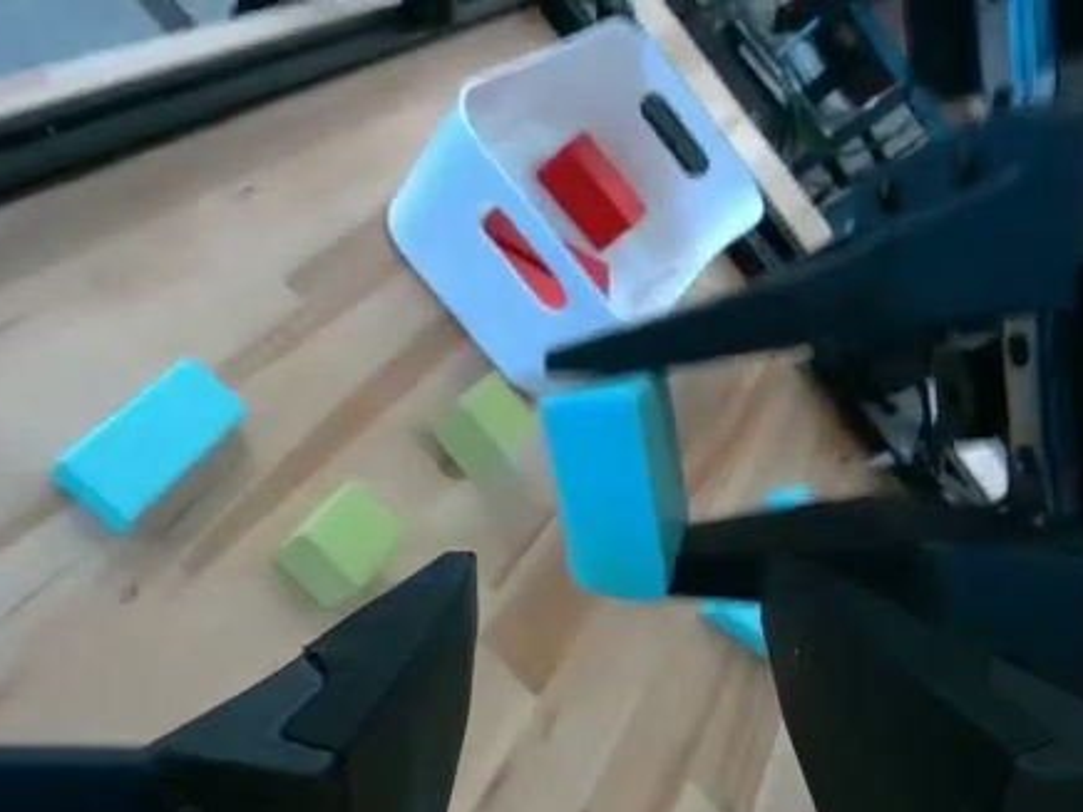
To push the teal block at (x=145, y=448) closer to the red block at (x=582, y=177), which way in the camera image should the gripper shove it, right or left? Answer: right
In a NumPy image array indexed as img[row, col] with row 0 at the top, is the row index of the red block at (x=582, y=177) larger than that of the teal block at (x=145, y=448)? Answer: no
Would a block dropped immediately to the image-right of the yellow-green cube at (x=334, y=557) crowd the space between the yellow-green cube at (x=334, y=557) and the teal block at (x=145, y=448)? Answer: no
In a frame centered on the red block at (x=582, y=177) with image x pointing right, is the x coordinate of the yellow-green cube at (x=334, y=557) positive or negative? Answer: negative
